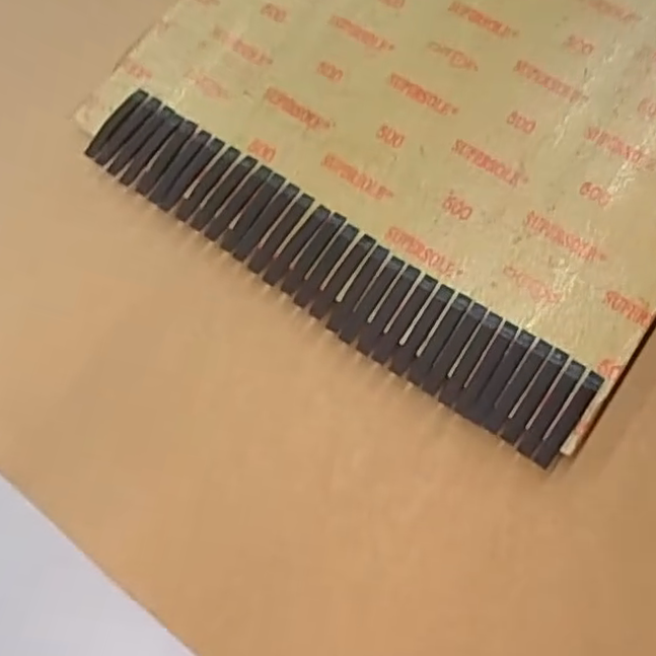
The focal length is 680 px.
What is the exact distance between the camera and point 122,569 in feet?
1.350

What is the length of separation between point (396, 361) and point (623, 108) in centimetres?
22.3

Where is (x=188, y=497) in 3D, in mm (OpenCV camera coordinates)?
(-77, 94, 414)

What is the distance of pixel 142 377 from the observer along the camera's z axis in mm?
445

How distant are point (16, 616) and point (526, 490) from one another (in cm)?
29.4

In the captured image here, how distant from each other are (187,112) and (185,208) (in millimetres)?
73

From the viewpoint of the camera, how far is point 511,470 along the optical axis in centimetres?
38.5

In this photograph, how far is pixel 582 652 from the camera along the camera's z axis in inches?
14.02

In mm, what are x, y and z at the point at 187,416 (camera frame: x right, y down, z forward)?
(-81, 51, 429)

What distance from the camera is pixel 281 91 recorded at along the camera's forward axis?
1.529 ft

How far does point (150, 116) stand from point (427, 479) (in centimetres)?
30.5

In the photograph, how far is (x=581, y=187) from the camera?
0.403m

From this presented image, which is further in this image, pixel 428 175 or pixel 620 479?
pixel 428 175

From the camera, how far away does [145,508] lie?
0.415 metres

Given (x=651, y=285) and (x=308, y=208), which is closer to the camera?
(x=651, y=285)

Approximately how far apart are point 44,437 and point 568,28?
426 mm

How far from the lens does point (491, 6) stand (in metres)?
0.456

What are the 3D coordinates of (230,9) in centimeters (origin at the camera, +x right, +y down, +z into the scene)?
(-6.9, -23.0, 49.0)

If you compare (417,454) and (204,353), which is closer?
(417,454)

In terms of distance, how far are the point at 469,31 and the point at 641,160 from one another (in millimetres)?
152

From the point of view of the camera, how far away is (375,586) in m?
0.387
